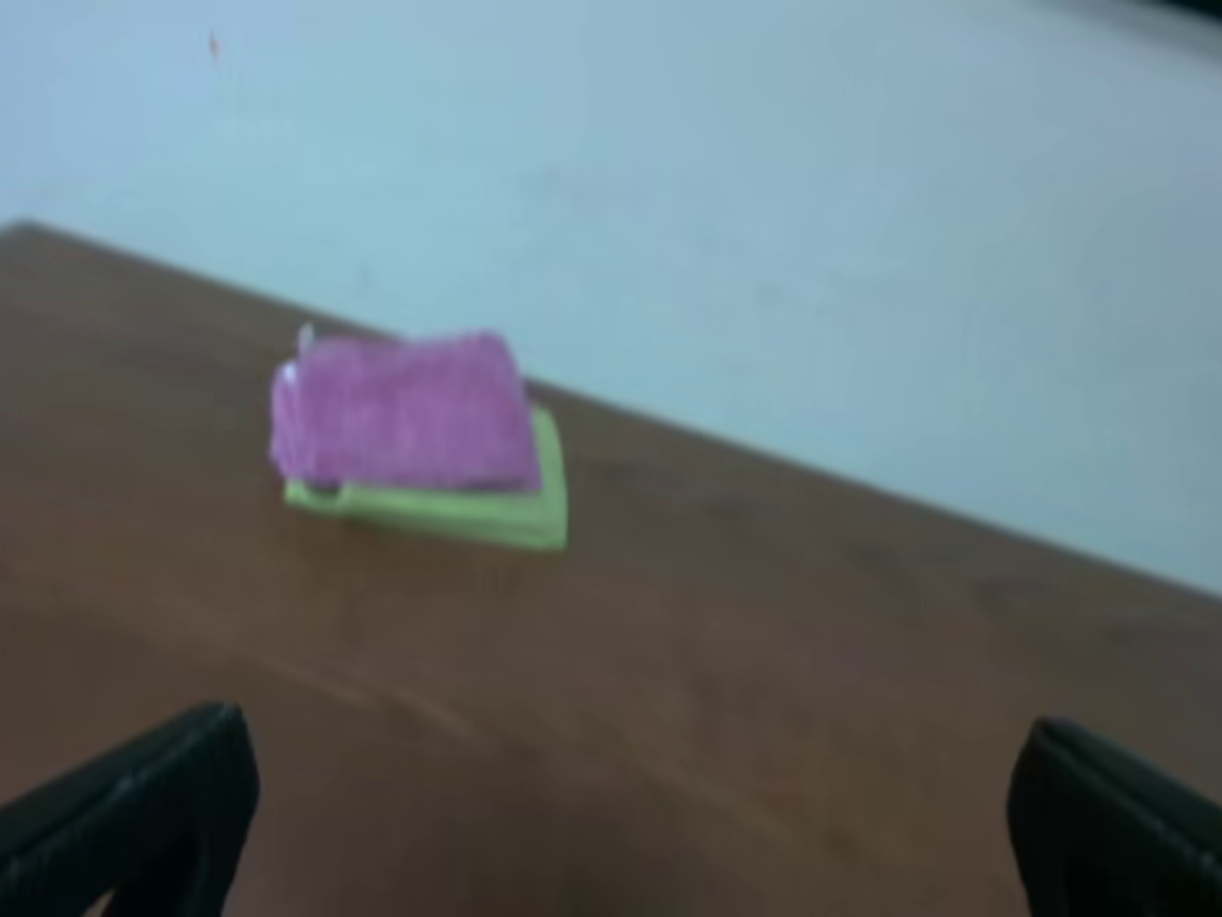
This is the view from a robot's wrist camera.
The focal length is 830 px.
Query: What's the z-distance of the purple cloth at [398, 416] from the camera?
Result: About 20.0 in from the camera.
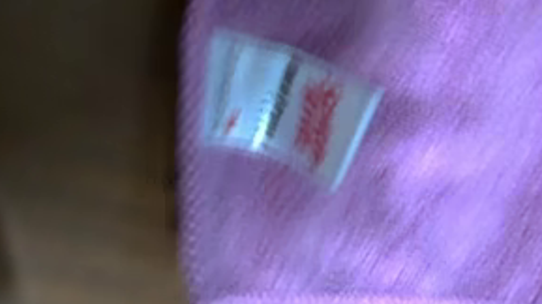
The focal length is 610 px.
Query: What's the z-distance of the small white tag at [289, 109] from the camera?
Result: About 4.7 in from the camera.
